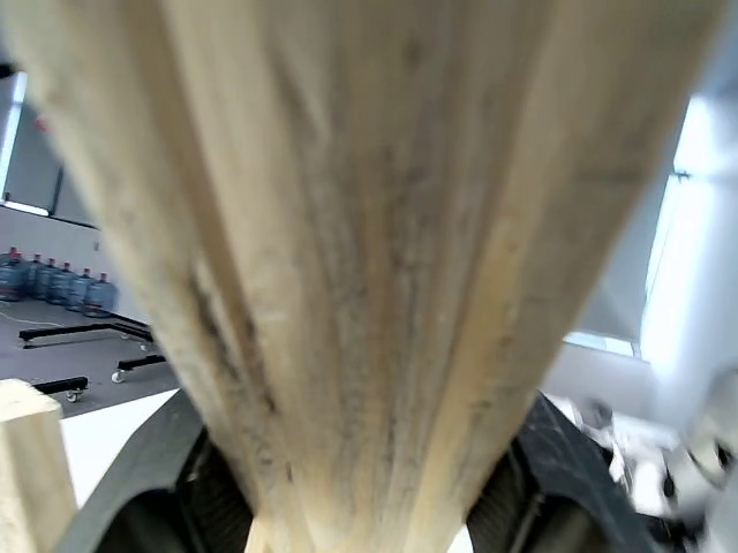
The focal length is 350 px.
So how far away from us is the point at (279,505) in this picture, in centimeters?
6.6
From the camera, how far is the point at (381,478), in centimeters?
6.1
Could you estimate how far the point at (100,495) is from the camera, in centimeters?
5.2
Along the viewing direction, how far away is the point at (585,122), in centimeters?
3.5
